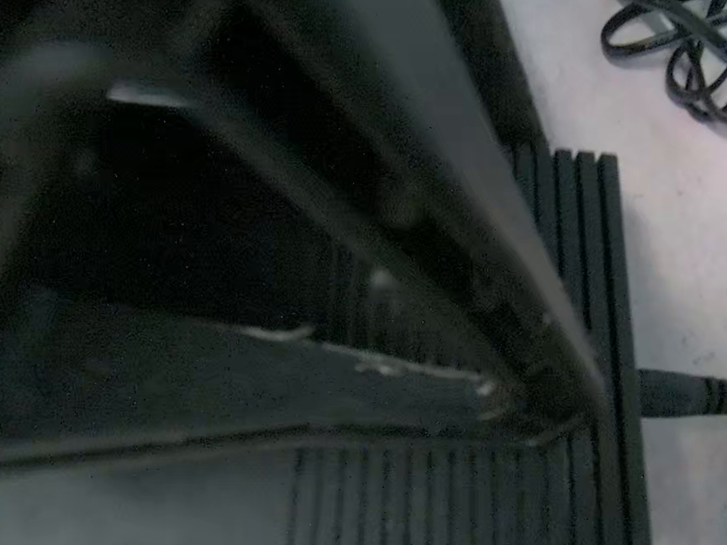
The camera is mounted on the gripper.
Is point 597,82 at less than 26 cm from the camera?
yes
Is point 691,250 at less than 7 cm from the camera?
no
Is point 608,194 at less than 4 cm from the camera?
no
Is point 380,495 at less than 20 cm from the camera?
yes
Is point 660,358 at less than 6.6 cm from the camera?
no
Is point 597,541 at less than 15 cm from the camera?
yes
